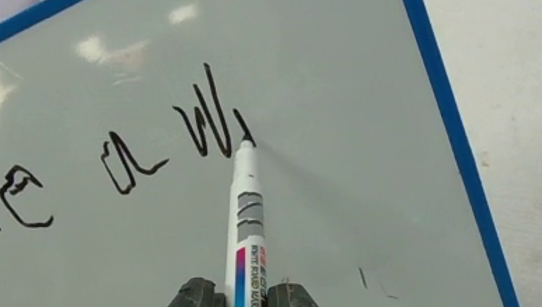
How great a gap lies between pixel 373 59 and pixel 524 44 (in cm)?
24.8

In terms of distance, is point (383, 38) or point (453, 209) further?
point (453, 209)

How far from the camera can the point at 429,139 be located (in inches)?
8.47

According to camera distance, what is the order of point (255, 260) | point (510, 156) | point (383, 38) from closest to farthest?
point (255, 260)
point (383, 38)
point (510, 156)

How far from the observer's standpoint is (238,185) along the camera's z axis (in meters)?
0.184

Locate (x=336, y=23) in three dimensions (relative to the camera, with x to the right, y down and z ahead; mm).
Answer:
(21, -42, 205)

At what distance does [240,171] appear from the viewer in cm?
19.4

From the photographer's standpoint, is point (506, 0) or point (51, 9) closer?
point (51, 9)

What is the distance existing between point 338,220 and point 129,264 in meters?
0.092

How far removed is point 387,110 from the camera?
0.213 meters

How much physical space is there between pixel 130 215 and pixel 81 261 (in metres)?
0.036

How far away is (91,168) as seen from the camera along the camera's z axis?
9.49 inches

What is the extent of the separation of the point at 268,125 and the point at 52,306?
139mm

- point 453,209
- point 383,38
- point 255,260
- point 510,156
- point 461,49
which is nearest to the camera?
point 255,260

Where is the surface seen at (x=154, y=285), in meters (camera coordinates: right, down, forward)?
(-0.051, 0.058, 0.261)

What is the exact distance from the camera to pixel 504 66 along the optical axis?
15.96 inches

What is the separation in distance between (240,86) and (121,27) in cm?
4.6

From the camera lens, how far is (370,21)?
0.203m

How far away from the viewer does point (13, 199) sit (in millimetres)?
253

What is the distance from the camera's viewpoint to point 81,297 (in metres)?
0.270

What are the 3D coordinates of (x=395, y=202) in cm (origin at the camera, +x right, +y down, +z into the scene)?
(4.6, 1.9, 22.8)

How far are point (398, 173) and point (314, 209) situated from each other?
0.115 feet
